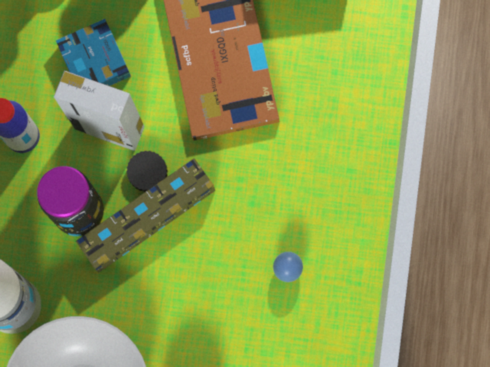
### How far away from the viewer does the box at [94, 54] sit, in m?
2.07 m

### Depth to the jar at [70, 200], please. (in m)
1.92 m

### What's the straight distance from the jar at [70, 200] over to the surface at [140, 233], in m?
0.13 m

